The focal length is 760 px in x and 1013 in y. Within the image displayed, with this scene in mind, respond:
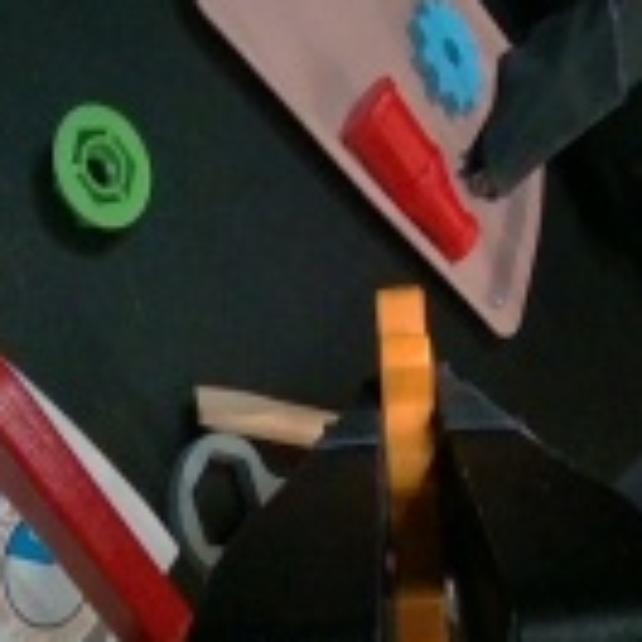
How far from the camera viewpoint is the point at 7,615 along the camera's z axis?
180mm

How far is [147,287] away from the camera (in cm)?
25.4

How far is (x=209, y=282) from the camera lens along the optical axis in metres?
0.268

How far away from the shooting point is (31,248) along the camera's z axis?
23.3 centimetres

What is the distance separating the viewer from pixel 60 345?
23.3 cm

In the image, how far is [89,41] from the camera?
259 mm

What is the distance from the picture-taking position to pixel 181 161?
0.271 meters

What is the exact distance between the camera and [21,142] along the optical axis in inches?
9.37

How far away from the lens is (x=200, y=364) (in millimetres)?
260
